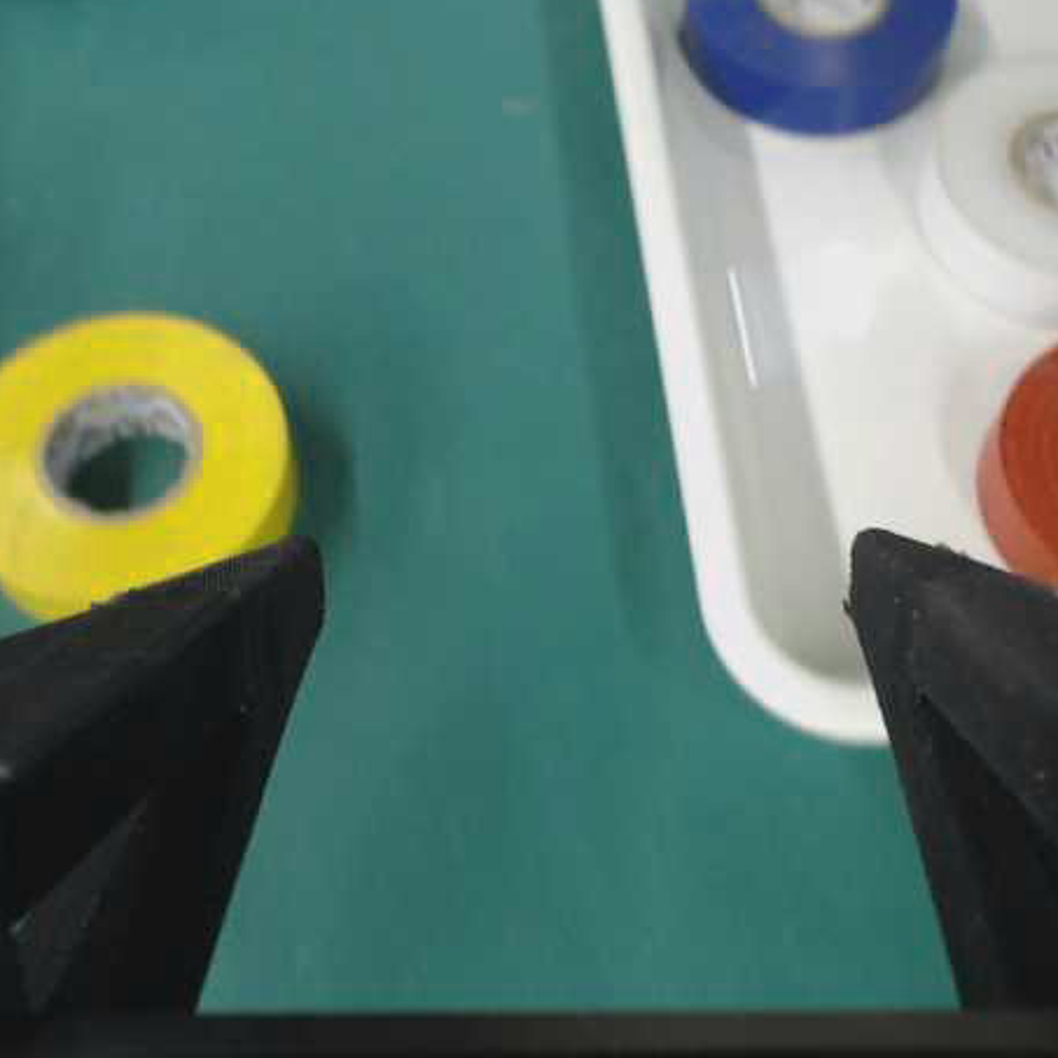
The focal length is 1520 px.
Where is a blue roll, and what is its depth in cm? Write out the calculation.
Location: (818, 36)
Opposite edges: (680, 36), (949, 36)
Apparent size = 949 − 680 = 269 px
Actual size ≈ 7.1 cm
Depth = focal length × actual size / apparent size = 1520 × 7.1 / 269 = 40.1 cm
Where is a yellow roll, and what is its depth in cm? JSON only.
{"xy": [96, 381], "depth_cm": 34.0}
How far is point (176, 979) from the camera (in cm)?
12.0
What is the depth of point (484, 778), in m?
0.321
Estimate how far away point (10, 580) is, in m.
0.315
